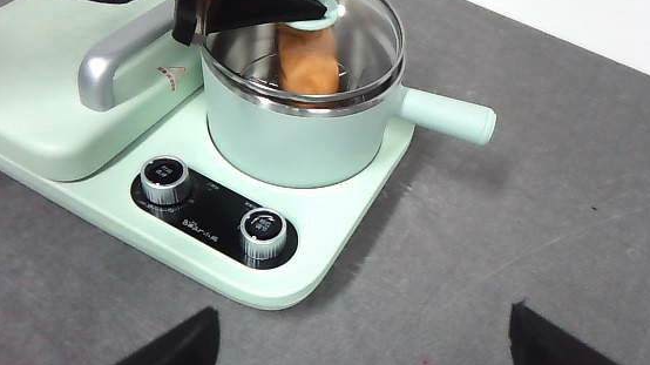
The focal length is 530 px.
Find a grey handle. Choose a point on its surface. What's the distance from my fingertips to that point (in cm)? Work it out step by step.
Where the fingertips would meet: at (366, 323), depth ≈ 12.3 cm
Grey handle: at (103, 58), depth ≈ 37.7 cm
Ahead = object depth − fingertip depth = 37.7 − 12.3 = 25.4 cm
Right of the fingertips ≈ -18.4 cm
Down from the fingertips ≈ -12.8 cm
Straight-line distance = √(ahead² + right² + down²) = √(25.4² + (-18.4)² + (-12.8)²) = 33.9 cm
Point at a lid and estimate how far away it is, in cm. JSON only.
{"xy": [361, 21], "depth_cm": 43.1}
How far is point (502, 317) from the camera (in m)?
0.448
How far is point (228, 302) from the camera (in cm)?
41.2
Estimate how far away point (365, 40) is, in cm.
43.4
